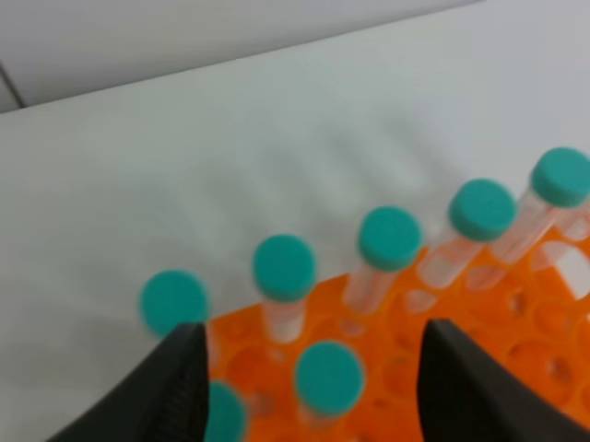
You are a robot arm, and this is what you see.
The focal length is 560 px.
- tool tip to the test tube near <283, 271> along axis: 5 centimeters.
